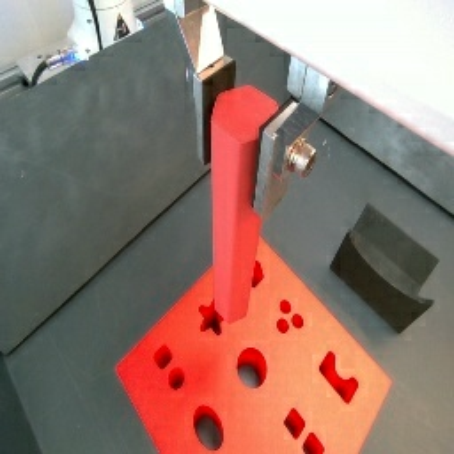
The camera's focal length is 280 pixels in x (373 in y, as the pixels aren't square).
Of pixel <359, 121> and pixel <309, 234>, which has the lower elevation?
Pixel <309, 234>
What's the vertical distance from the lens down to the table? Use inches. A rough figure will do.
15 in
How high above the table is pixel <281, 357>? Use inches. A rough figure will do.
2 in
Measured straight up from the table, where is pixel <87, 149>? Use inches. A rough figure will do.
4 in
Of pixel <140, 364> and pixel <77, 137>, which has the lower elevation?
Pixel <140, 364>
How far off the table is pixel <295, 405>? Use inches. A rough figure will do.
2 in
